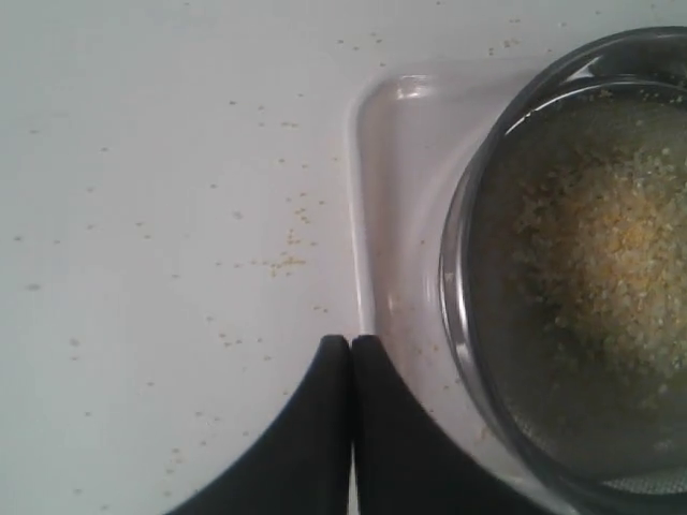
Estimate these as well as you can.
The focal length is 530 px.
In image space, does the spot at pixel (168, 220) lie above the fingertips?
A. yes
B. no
A
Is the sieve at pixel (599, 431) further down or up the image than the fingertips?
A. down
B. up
A
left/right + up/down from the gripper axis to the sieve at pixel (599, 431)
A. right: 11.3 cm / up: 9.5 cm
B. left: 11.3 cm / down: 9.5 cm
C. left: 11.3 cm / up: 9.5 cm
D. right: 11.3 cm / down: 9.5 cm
D
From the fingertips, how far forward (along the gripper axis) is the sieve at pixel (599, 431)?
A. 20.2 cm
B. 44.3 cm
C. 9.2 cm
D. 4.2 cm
C
